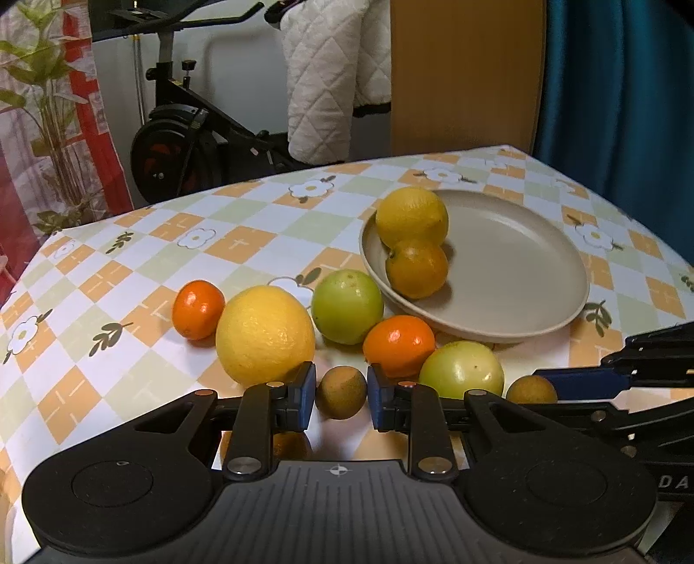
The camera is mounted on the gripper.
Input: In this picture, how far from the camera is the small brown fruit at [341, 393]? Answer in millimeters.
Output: 145 mm
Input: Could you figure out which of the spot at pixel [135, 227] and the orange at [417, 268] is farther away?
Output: the spot at pixel [135, 227]
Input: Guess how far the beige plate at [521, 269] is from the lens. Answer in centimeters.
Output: 24.6 cm
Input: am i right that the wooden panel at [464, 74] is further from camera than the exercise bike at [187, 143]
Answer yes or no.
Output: no
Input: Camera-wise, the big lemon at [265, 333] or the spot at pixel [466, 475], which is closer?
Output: the spot at pixel [466, 475]
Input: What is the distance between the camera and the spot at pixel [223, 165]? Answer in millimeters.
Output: 1084 mm
